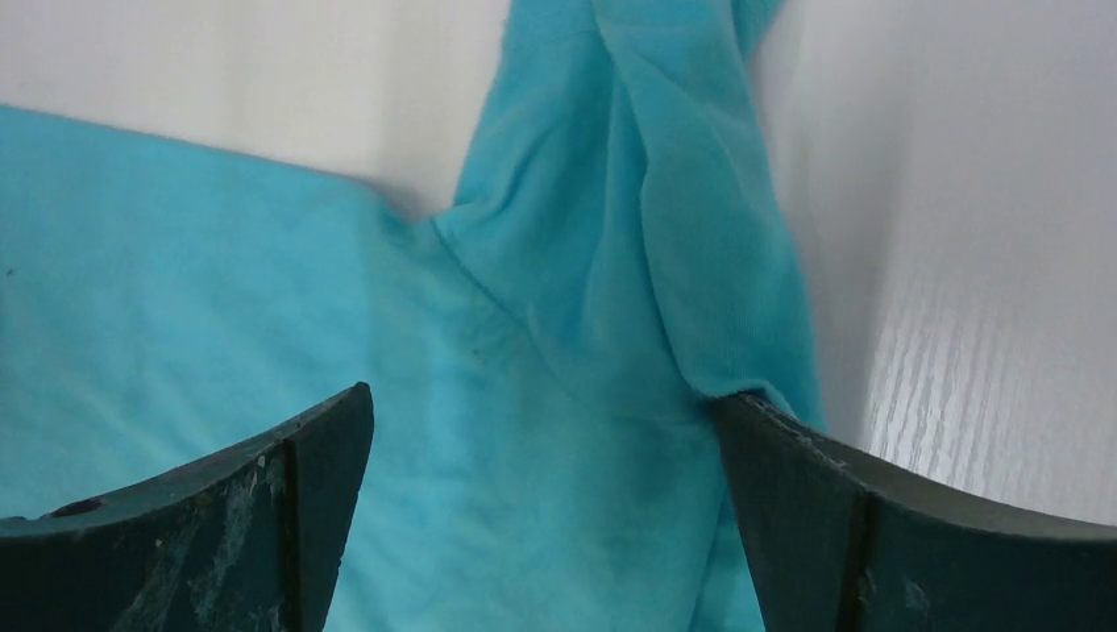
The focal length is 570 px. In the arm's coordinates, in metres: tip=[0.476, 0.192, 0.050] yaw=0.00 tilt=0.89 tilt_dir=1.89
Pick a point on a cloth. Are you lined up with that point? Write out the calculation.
Cloth: pixel (223, 286)
Where the gripper would land if lowered straight down: (566, 388)
Offset right in the image ~ -0.142 m
Offset up in the image ~ 0.029 m
Image right, in the arm's axes = (cos(yaw), sin(yaw)) = (cos(0.00), sin(0.00)) = (1.000, 0.000)
Image up, in the arm's axes = (-sin(yaw), cos(yaw)) = (0.000, 1.000)
Move = offset right * image right + offset up * image up = -0.142 * (1.000, 0.000) + 0.029 * (0.000, 1.000) = (-0.142, 0.029) m
Goal = tip + move = (0.476, 0.192) + (-0.142, 0.029) = (0.334, 0.221) m
Distance to move = sqrt((-0.142)**2 + 0.029**2) = 0.145 m
Lined up (within 0.02 m)? 0.145 >= 0.02, so no
